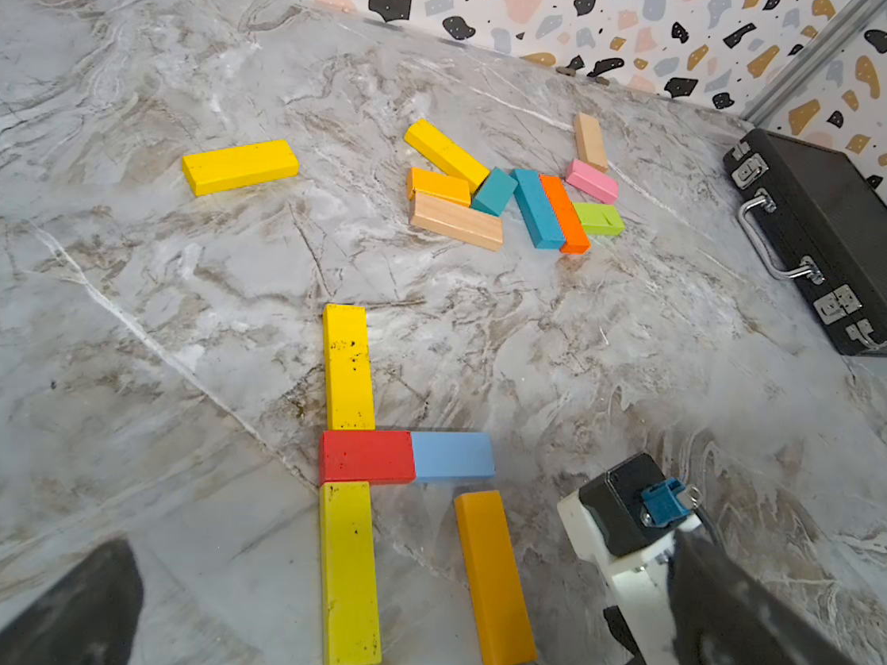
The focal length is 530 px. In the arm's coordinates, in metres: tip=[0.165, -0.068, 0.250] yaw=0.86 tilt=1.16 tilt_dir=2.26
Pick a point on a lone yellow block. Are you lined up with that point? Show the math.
Lone yellow block: at (239, 167)
Going straight down, the gripper lands at: (232, 655)
Gap right in the picture ≈ -0.054 m
Gap up in the picture ≈ 0.305 m
Picture right, in the arm's axes = (cos(yaw), sin(yaw)) = (cos(0.86), sin(0.86)) = (0.652, 0.758)
Picture up, in the arm's axes = (-sin(yaw), cos(yaw)) = (-0.758, 0.652)
Move = gap right · picture right + gap up · picture up = -0.054 · (0.652, 0.758) + 0.305 · (-0.758, 0.652) = (-0.266, 0.158) m
Goal = tip + move = (0.165, -0.068) + (-0.266, 0.158) = (-0.101, 0.090) m
Length of the move = √((-0.266)² + 0.158²) = 0.309 m
Lined up (within 0.02 m)? 0.309 ≥ 0.02, so no
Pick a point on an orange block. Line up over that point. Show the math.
Orange block: at (494, 578)
Going straight down, the gripper lands at: (232, 655)
Gap right in the picture ≈ 0.148 m
Gap up in the picture ≈ 0.039 m
Picture right, in the arm's axes = (cos(yaw), sin(yaw)) = (cos(0.86), sin(0.86)) = (0.652, 0.758)
Picture up, in the arm's axes = (-sin(yaw), cos(yaw)) = (-0.758, 0.652)
Move = gap right · picture right + gap up · picture up = 0.148 · (0.652, 0.758) + 0.039 · (-0.758, 0.652) = (0.067, 0.138) m
Goal = tip + move = (0.165, -0.068) + (0.067, 0.138) = (0.232, 0.070) m
Length of the move = √(0.067² + 0.138²) = 0.153 m
Lined up before the move (within 0.02 m)? 0.153 ≥ 0.02, so no
